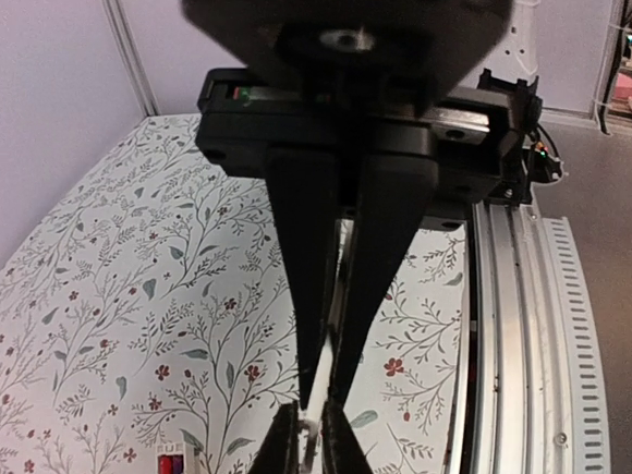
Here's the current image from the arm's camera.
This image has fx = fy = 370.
Find the depth of pixel (396, 305). In inches, please. Roughly is fine. Write numbers in words.
Answer: Fourteen inches.
Find the depth of pixel (607, 266). In inches, please. Roughly is fine. Write numbers in words.
Answer: Fourteen inches.
Find the depth of pixel (356, 379). In inches, please. Roughly is fine. Write numbers in words.
Answer: Twelve inches.
Find the depth of pixel (71, 186). In inches, please. Roughly is fine. Write numbers in words.
Answer: Twenty-five inches.
